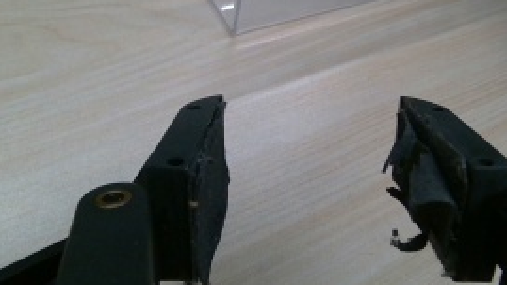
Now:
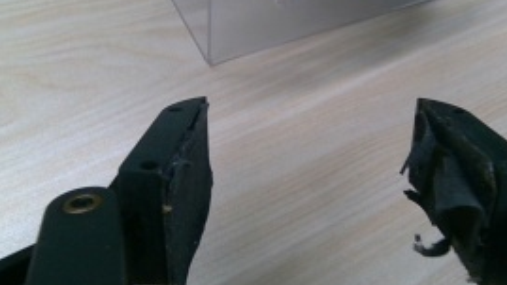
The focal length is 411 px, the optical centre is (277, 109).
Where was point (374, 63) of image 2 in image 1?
[385, 40]
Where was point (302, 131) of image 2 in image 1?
[318, 98]
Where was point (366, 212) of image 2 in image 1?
[379, 175]
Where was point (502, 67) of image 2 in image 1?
[502, 52]
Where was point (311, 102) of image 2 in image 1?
[327, 72]
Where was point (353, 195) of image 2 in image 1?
[367, 159]
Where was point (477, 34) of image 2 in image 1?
[480, 21]
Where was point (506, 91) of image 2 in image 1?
[505, 74]
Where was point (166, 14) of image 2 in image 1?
out of view
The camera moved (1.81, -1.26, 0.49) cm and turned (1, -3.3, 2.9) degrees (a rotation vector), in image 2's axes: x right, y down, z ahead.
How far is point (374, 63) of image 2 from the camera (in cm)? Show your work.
Same point in image 1: (385, 40)
Lens distortion: small
With the camera's turn undone = (385, 40) rotated by (-1, 3.3, -2.9) degrees = (407, 40)
Parallax in x = 407 - 374 = 33 px
Pixels from centre = 407 - 277 = 130 px
Depth = (focal length * move right - pixels from centre * move ahead) / parallax = (411 * 1.81 - 130 * 0.49) / 33 = (743.91 - 63.7) / 33 = 680.21 / 33 = 20.6 cm
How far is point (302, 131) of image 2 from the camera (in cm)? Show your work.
Same point in image 1: (318, 98)
Lens distortion: small
With the camera's turn undone = (318, 98) rotated by (-1, 3.3, -2.9) degrees = (342, 102)
Parallax in x = 342 - 302 = 40 px
Pixels from centre = 342 - 277 = 65 px
Depth = (focal length * move right - pixels from centre * move ahead) / parallax = (411 * 1.81 - 65 * 0.49) / 40 = (743.91 - 31.85) / 40 = 712.06 / 40 = 17.8 cm
